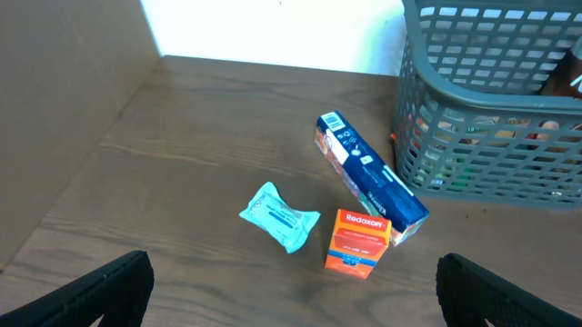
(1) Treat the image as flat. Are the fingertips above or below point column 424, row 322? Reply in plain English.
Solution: In the image, the fingertips are above point column 424, row 322.
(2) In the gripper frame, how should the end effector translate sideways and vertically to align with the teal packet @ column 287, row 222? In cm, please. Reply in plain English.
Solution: The sideways and vertical offset from the gripper's axis to the teal packet @ column 287, row 222 is 0.9 cm to the left and 23.0 cm down.
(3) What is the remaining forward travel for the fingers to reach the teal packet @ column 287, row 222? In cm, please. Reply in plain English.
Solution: In the pointing direction, the distance still to close between the jaws and the teal packet @ column 287, row 222 is 32.4 cm.
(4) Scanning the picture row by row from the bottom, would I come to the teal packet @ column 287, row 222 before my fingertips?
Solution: No.
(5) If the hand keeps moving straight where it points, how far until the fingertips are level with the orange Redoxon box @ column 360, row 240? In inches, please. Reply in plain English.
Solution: Projected onto the approach axis, the distance from the fingertips to the orange Redoxon box @ column 360, row 240 comes to 8.5 in.
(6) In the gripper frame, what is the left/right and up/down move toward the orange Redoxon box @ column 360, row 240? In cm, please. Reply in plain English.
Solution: Aligning the claw with the orange Redoxon box @ column 360, row 240 in the gripper's own frame takes 8.3 cm to the right and 17.3 cm down.
